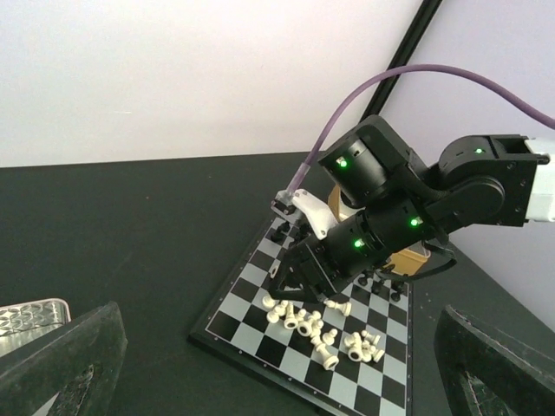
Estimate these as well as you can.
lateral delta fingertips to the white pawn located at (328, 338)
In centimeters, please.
Right by 5.8 centimeters.
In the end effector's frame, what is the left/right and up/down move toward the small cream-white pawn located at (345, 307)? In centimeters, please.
Right by 8.7 centimeters and down by 25.3 centimeters.
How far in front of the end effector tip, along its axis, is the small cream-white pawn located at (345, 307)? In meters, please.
0.295 meters.
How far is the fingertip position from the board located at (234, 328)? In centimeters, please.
33.2 centimeters.
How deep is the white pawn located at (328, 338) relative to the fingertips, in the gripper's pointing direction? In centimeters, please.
24.7 centimeters.
